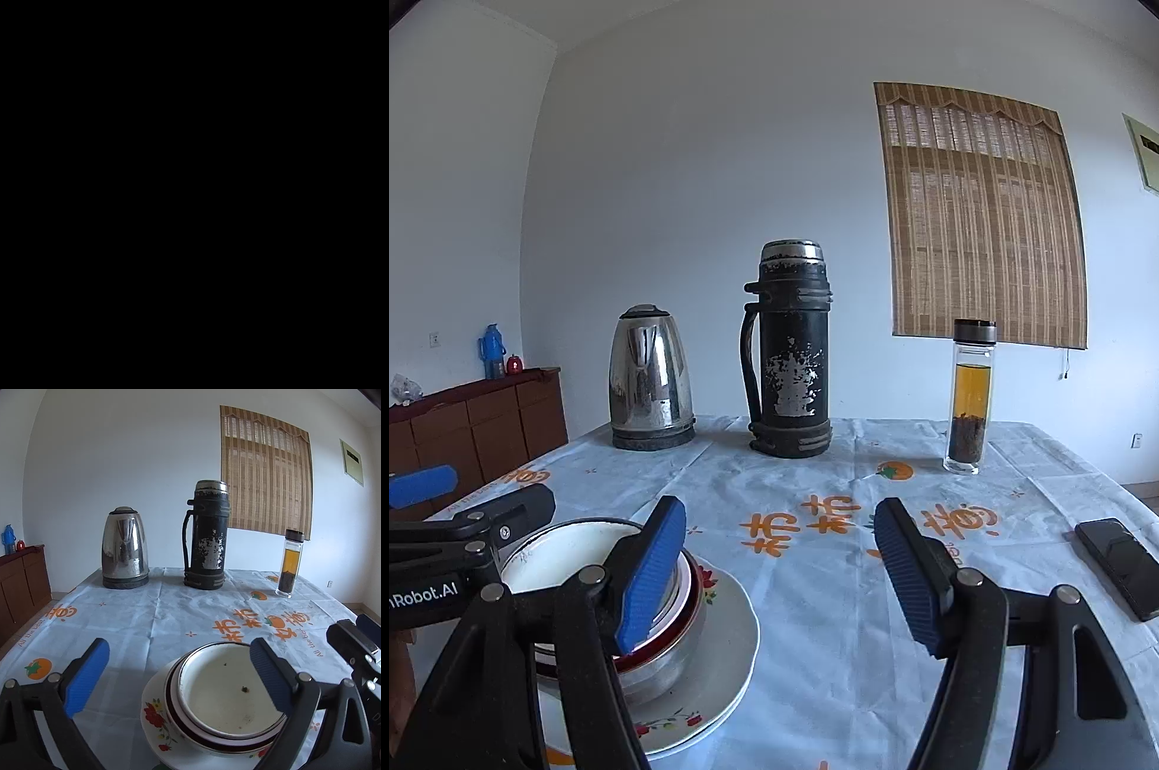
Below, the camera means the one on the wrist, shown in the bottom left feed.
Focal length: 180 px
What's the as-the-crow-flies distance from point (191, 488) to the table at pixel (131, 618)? Around 1.58 m, point to point.
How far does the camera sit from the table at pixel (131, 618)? Estimated at 0.37 m.
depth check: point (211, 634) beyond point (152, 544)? no
